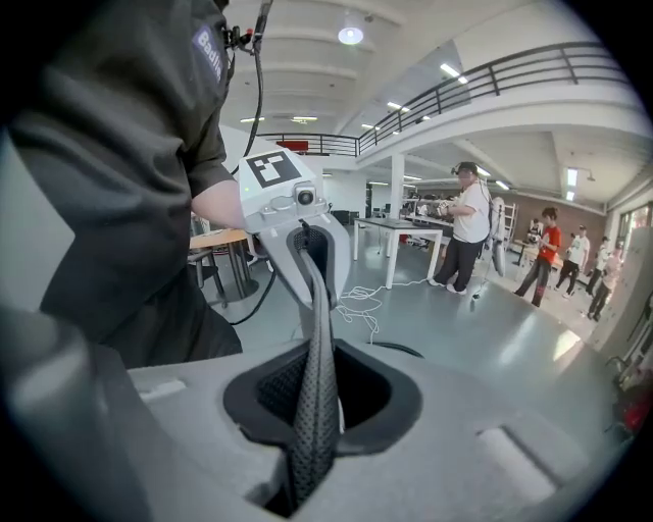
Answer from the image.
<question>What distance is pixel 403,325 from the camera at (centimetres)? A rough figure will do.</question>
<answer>106</answer>
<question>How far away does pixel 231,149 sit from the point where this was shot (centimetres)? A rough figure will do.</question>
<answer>255</answer>
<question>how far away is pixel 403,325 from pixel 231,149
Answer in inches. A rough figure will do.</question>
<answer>165</answer>
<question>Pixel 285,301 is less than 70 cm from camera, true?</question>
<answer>no</answer>
